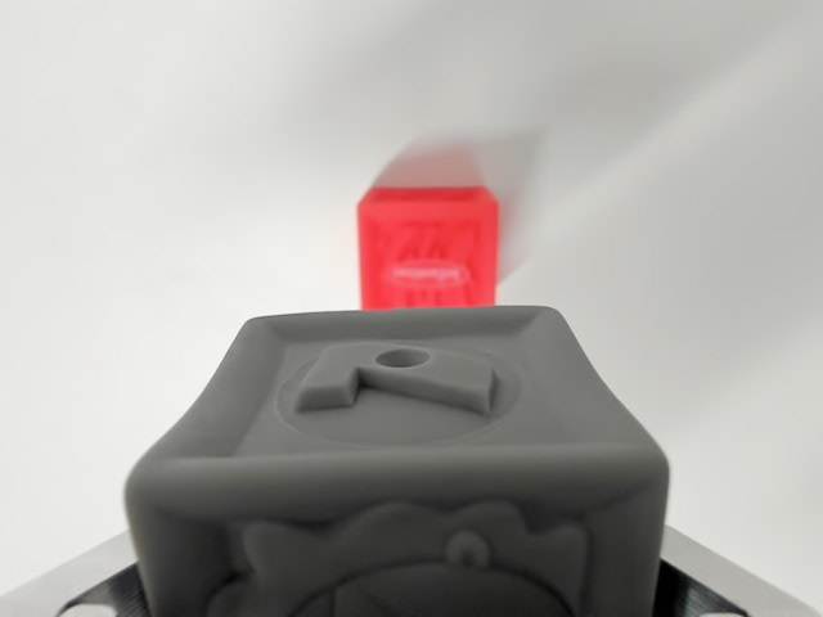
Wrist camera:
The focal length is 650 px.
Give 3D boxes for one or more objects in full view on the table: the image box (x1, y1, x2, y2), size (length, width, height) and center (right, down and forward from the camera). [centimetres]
1. red toy block: [359, 186, 498, 308]; [5.2, 4.3, 5.4]; [0.7, -2.9, 27.6] cm

